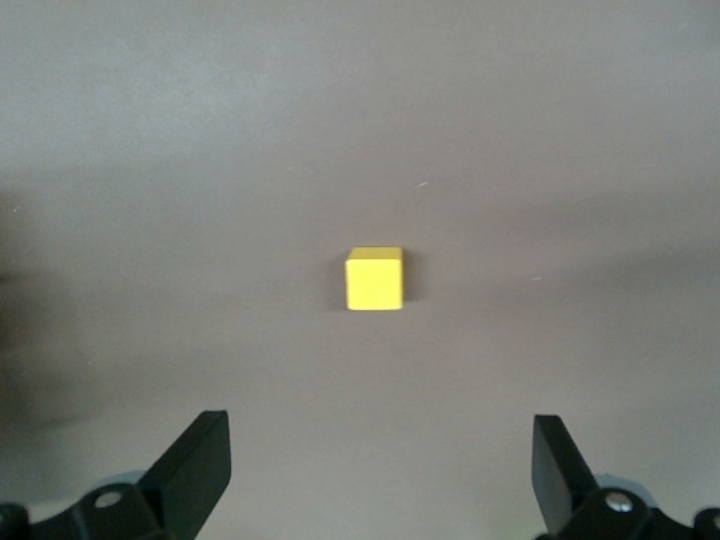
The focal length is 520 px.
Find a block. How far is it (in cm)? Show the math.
Pixel: (373, 267)
Edges: (346, 278), (402, 278)
Size in the image = 402 - 346 = 56 px
True size ~ 5.1 cm
Distance from the camera = focal length * true size / size in the image = 520 * 5.1 / 56 = 47.4 cm
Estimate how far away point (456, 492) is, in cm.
59.0
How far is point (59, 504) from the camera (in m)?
0.593
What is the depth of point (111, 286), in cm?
53.4
